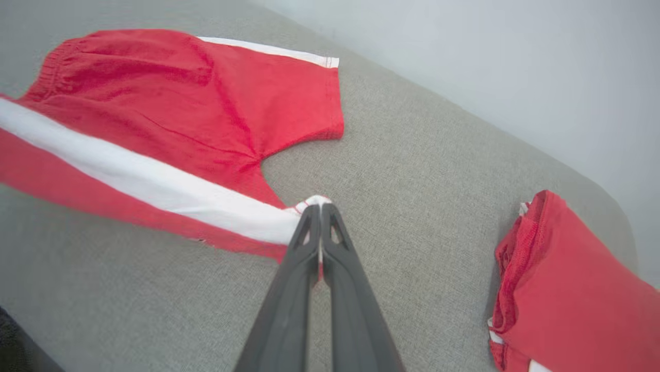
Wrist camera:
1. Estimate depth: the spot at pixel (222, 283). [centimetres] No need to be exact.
21 centimetres, roughly.
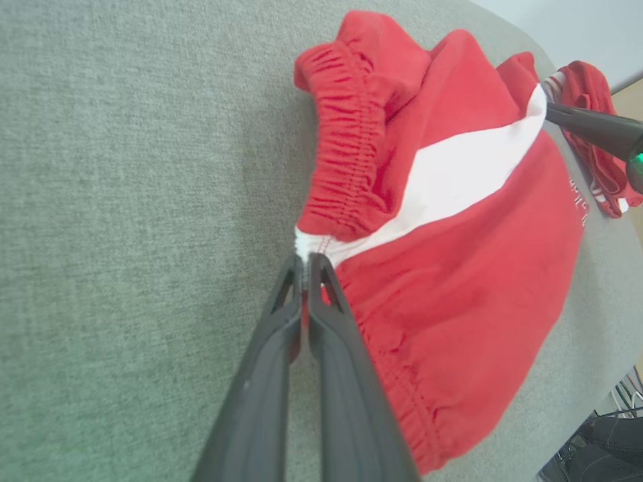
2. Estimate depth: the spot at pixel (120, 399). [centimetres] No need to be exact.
9 centimetres, roughly.
